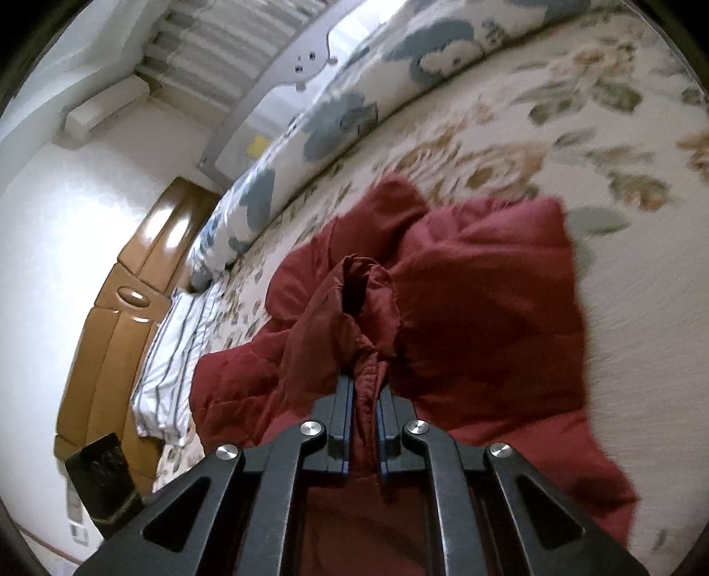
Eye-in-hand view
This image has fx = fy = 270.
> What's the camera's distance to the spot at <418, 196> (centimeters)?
Approximately 24.5 cm.
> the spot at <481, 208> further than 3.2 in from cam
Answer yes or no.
Yes.
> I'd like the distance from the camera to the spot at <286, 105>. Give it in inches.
Approximately 40.2 in.
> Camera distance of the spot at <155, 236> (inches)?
Approximately 42.1 in.
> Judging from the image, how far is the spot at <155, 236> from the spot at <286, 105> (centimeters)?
Approximately 92.1 cm.
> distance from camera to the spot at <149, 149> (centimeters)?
Approximately 114.5 cm.
